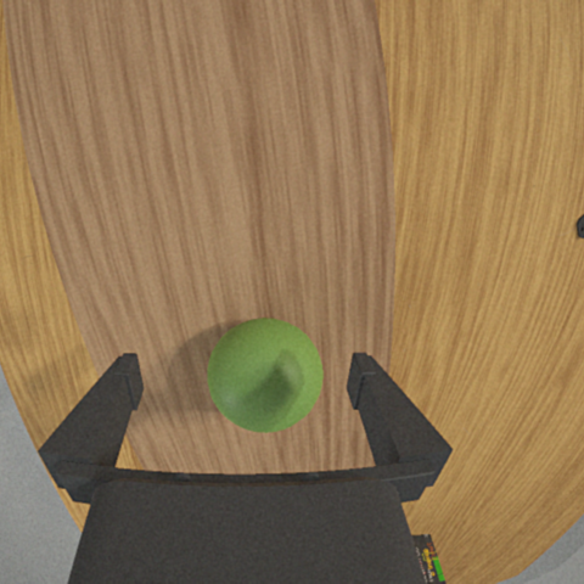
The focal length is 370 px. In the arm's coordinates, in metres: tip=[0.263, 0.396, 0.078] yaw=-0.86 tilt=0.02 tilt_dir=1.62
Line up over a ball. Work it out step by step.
Ball: at (264, 375)
Going straight down, the gripper lands at: (246, 285)
Error right in the picture ≈ 0.009 m
Error up in the picture ≈ -0.020 m
Picture right, in the arm's axes = (cos(yaw), sin(yaw)) = (cos(-0.86), sin(-0.86)) = (0.652, -0.758)
Picture up, in the arm's axes = (-sin(yaw), cos(yaw)) = (0.758, 0.652)
Move = error right · picture right + error up · picture up = 0.009 · (0.652, -0.758) + (-0.020) · (0.758, 0.652) = (-0.009, -0.020) m
Goal = tip + move = (0.263, 0.396) + (-0.009, -0.020) = (0.254, 0.376) m
Length of the move = √((-0.009)² + (-0.020)²) = 0.022 m
Already lined up (within 0.02 m)? 0.022 ≥ 0.02, so no
